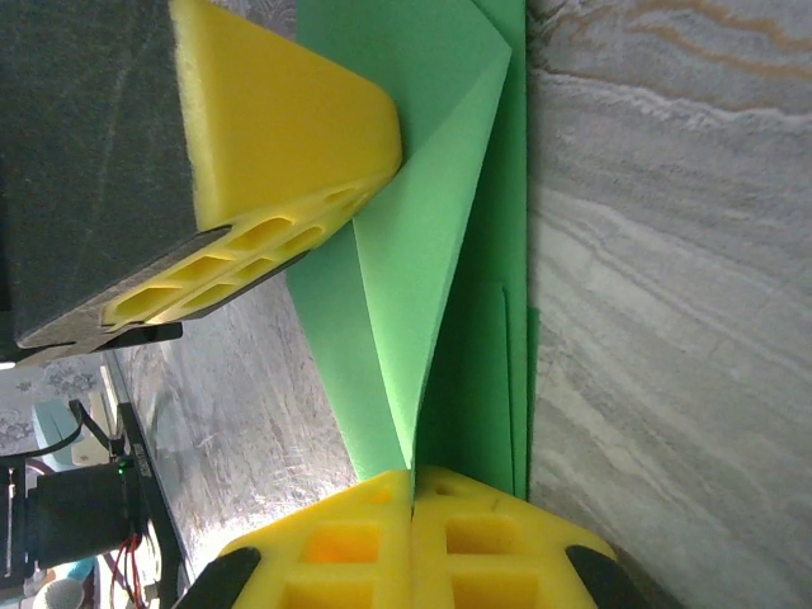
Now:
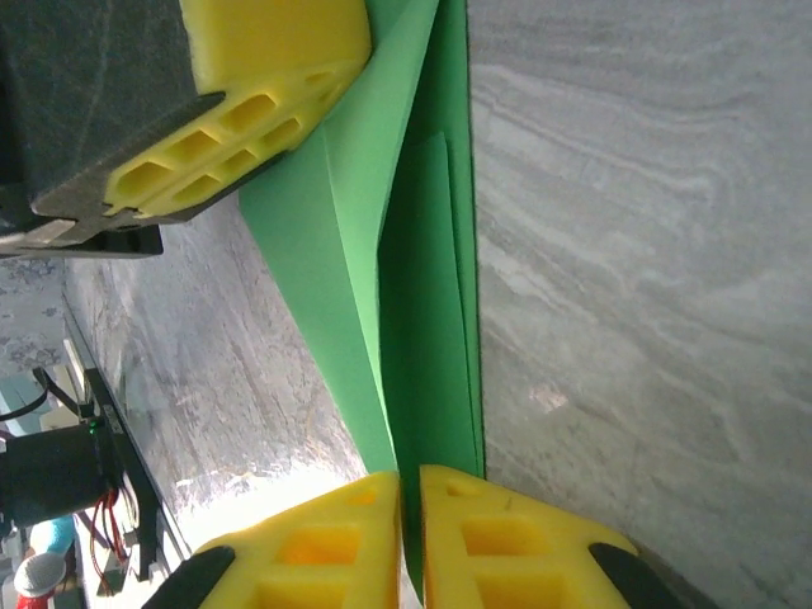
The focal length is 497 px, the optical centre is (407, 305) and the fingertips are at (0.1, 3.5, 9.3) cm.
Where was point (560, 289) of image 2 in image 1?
[675, 481]
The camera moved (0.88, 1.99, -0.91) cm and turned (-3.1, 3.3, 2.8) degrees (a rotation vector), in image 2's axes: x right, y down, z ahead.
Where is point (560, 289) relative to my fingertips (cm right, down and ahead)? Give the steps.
Match in image 1: (675, 481)
Lens distortion: small
Corrected for the turn = (675, 481) rotated by (3.1, -3.3, -2.8) degrees = (642, 435)
Shift in y = 435 − 289 = 146 px
Pixels from centre = 435 − 305 = 130 px
Depth = (focal length × move down − pixels from centre × move ahead) / shift = (497 × 1.99 − 130 × (-0.91)) / 146 = (989.03 − (-118.3)) / 146 = 1107.33 / 146 = 7.6 cm
Right of the camera = (x − centre x) × depth / focal length = (560 − 407) × 7.6 / 497 = 2.3 cm
Down from the camera = (y − centre y) × depth / focal length = (289 − 305) × 7.6 / 497 = -0.2 cm
Offset = (right, down, depth) − fingertips = (2.3, -0.2, 7.6) − (0.1, 3.5, 9.3) = (2.2, -3.7, -1.7) cm
If I closed now, would that point be between the fingertips? no
